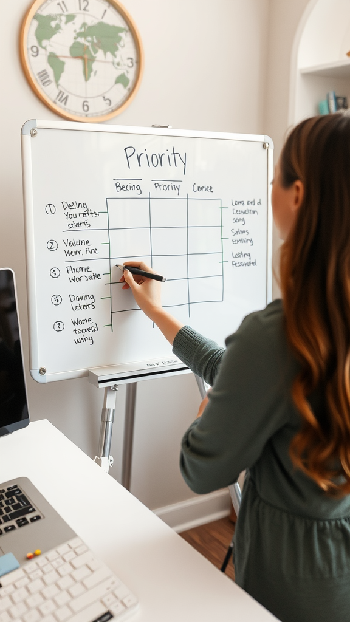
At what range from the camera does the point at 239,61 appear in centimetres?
211

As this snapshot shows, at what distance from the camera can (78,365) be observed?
1489 millimetres

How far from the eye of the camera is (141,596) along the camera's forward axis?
78 cm

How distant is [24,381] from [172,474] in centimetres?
124

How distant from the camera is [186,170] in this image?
5.32 feet

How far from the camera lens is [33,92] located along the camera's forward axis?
1.69 m

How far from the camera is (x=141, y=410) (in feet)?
6.94

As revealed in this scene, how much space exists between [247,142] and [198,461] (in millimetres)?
1227

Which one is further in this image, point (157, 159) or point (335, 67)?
point (335, 67)

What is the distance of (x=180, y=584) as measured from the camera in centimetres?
81

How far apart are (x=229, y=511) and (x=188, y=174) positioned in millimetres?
1572

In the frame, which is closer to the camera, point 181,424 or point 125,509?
point 125,509

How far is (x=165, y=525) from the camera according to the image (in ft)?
3.18

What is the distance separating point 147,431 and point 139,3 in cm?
161

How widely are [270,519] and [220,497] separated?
1595 mm

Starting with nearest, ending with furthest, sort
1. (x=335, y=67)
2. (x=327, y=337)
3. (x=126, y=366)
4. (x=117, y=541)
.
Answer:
(x=327, y=337)
(x=117, y=541)
(x=126, y=366)
(x=335, y=67)

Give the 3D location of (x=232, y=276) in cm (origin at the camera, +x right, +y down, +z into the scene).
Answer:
(19, -12, 175)

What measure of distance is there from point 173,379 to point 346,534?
4.41 feet

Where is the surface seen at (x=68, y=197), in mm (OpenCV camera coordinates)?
(-291, -311, 1436)

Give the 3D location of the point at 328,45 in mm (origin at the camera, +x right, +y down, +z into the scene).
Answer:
(614, -1064, 2096)

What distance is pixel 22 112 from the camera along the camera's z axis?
1681 mm

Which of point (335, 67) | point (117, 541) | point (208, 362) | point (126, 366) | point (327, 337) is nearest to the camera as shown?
point (327, 337)

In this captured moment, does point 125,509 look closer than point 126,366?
Yes
